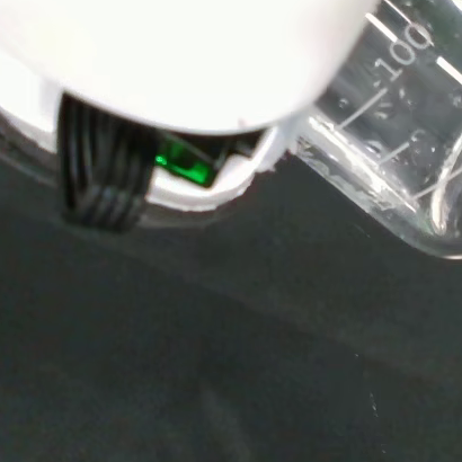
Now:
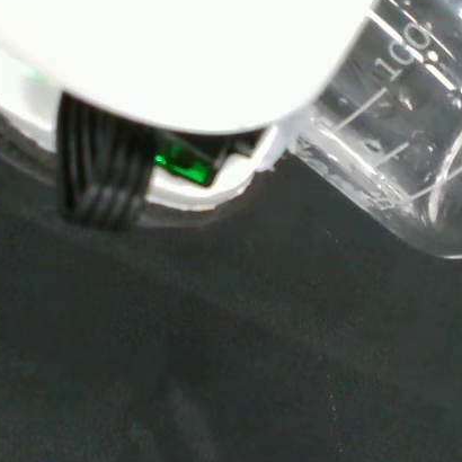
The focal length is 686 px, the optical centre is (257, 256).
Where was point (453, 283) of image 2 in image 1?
out of view
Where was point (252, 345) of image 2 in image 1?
[285, 343]
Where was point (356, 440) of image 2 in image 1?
[400, 440]
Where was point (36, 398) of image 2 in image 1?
[67, 401]
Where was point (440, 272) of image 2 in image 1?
out of view
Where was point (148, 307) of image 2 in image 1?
[176, 307]
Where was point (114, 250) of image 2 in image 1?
[140, 252]
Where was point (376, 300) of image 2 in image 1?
[414, 294]
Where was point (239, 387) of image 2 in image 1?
[273, 386]
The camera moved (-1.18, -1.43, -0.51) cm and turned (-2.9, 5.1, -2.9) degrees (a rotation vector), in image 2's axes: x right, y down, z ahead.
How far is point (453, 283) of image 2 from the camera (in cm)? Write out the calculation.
Same point in image 1: out of view, so can't triangulate
Depth ≈ 29.7 cm
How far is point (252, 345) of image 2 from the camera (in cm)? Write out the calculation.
Same point in image 1: (285, 343)
Lens distortion: small
With the camera's turn undone = (285, 343) rotated by (2.9, -5.1, 2.9) degrees = (220, 308)
Disparity in y = 308 − 345 = -37 px
Pixels from centre = 308 − 256 = 52 px
Depth = (focal length × move down − pixels from centre × move ahead) ÷ disparity = (686 × (-1.43) − 52 × (-0.51)) ÷ (-37) = (-980.98 − (-26.52)) ÷ (-37) = -954.46 ÷ (-37) = 25.8 cm
